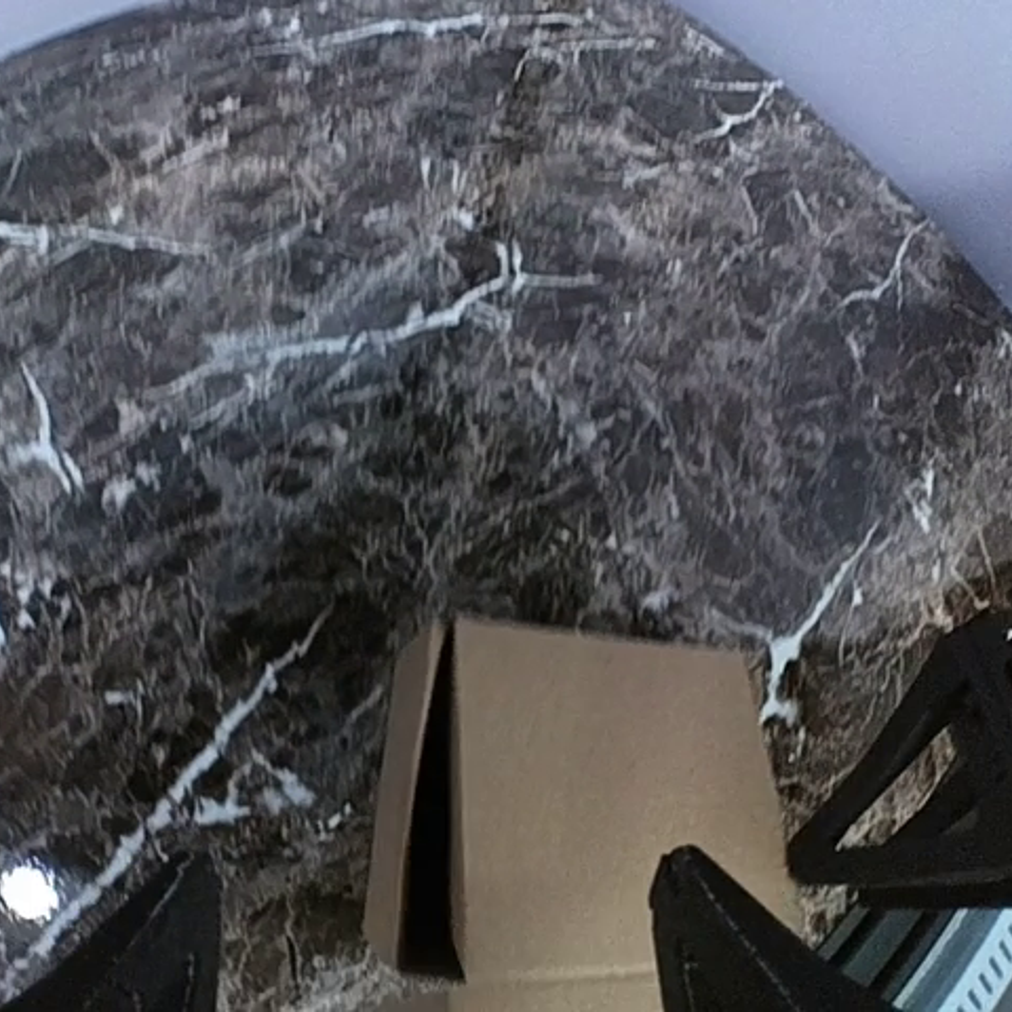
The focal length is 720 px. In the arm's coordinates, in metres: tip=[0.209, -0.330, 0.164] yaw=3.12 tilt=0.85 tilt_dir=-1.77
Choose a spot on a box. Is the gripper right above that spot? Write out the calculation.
Box: pixel (555, 760)
Spot straight below the gripper: (355, 843)
Gap right in the image ≈ 0.047 m
Gap up in the image ≈ 0.024 m
Image right, in the arm's axes = (cos(yaw), sin(yaw)) = (cos(3.12), sin(3.12)) = (-1.000, 0.022)
Image up, in the arm's axes = (-sin(yaw), cos(yaw)) = (-0.022, -1.000)
Move = gap right · image right + gap up · image up = 0.047 · (-1.000, 0.022) + 0.024 · (-0.022, -1.000) = (-0.048, -0.023) m
New position = tip + move = (0.209, -0.330) + (-0.048, -0.023) = (0.161, -0.353) m
Distance to move = √((-0.048)² + (-0.023)²) = 0.053 m
Lined up (within 0.02 m)? 0.053 ≥ 0.02, so no
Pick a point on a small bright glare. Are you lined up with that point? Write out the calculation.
Small bright glare: pixel (30, 894)
Spot straight below the gripper: (355, 843)
Gap right in the image ≈ -0.119 m
Gap up in the image ≈ -0.030 m
Image right, in the arm's axes = (cos(yaw), sin(yaw)) = (cos(3.12), sin(3.12)) = (-1.000, 0.022)
Image up, in the arm's axes = (-sin(yaw), cos(yaw)) = (-0.022, -1.000)
Move = gap right · image right + gap up · image up = -0.119 · (-1.000, 0.022) + (-0.030) · (-0.022, -1.000) = (0.120, 0.027) m
New position = tip + move = (0.209, -0.330) + (0.120, 0.027) = (0.329, -0.303) m
Distance to move = √(0.120² + 0.027²) = 0.123 m
Lined up (within 0.02 m)? 0.123 ≥ 0.02, so no
